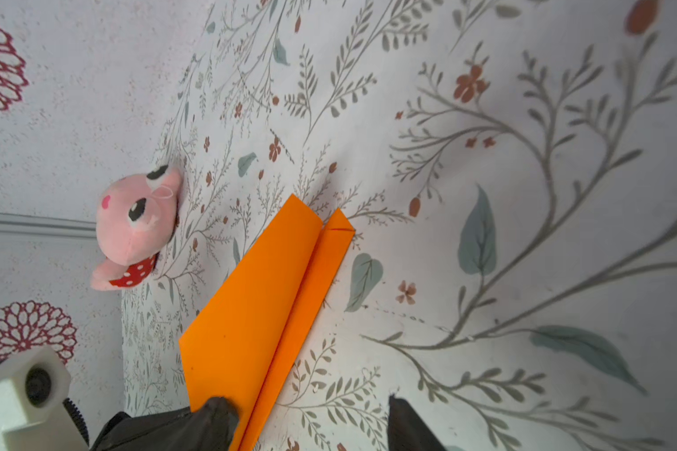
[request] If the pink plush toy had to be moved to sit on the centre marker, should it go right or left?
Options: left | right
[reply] right
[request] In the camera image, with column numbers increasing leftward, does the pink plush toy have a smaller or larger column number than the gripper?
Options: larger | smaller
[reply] larger
